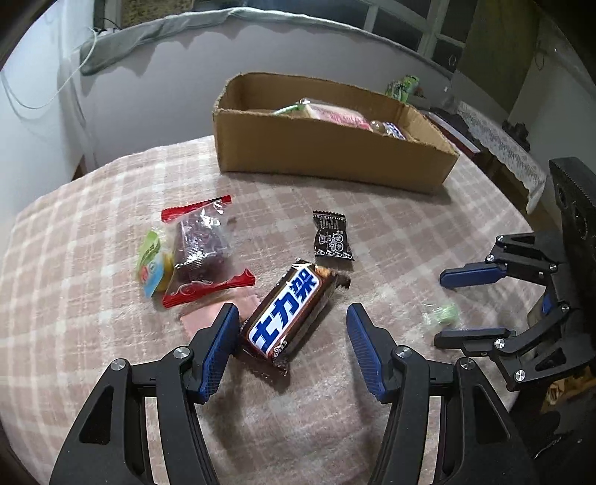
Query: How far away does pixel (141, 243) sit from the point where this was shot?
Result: 149 mm
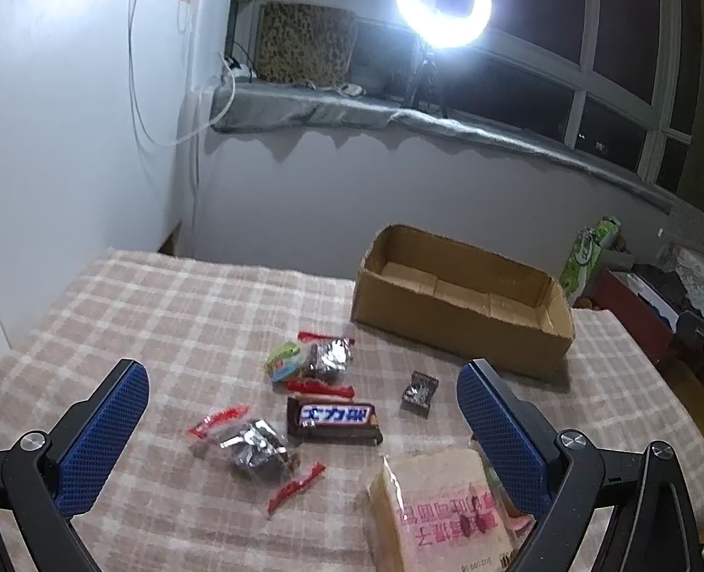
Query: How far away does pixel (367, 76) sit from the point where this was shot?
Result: 1227 mm
